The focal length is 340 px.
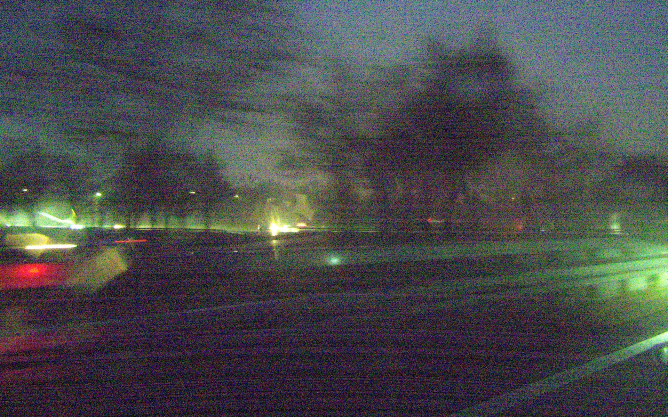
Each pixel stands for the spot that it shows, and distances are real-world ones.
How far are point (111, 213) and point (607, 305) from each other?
9.65 metres

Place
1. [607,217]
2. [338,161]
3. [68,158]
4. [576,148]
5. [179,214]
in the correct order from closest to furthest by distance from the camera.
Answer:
[68,158] → [338,161] → [576,148] → [179,214] → [607,217]

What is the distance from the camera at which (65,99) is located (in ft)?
21.3

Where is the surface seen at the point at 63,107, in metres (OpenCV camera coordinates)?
(-5.49, -2.00, 6.88)

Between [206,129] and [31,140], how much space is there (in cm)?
413

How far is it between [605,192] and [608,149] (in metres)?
11.4

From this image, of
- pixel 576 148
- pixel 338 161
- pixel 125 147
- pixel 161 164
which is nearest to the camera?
pixel 161 164

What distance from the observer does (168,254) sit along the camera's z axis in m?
2.67

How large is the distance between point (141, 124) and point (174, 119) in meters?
0.97

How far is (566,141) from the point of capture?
15.7m

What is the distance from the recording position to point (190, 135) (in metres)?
7.11

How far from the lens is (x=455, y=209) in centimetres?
1160

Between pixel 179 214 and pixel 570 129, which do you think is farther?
pixel 179 214

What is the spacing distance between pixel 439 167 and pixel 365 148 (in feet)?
8.93

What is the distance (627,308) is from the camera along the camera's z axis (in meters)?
5.90

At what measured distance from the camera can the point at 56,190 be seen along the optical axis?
156 feet

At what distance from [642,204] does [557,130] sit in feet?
42.3

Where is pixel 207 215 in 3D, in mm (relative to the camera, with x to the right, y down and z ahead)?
(-19526, 618, 51682)

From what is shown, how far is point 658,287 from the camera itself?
7434mm

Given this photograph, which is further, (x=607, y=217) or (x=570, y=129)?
(x=607, y=217)

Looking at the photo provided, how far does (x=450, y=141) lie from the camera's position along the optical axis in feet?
31.6

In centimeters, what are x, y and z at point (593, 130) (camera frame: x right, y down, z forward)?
(1199, -360, 1596)

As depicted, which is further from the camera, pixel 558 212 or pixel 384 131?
pixel 558 212
